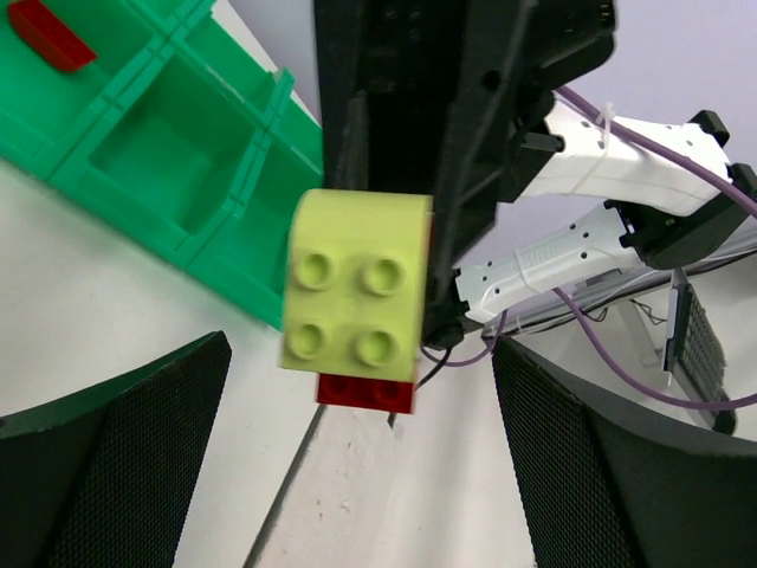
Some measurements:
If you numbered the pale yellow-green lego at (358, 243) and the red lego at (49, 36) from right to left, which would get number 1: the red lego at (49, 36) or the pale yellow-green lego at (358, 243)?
The pale yellow-green lego
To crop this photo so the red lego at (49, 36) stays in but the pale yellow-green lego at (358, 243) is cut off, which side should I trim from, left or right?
Right
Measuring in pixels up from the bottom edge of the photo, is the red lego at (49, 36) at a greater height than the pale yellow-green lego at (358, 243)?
Yes
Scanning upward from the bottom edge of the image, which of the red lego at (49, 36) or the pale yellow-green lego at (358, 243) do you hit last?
The red lego
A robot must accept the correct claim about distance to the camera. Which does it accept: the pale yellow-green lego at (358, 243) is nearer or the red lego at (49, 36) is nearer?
The pale yellow-green lego is nearer
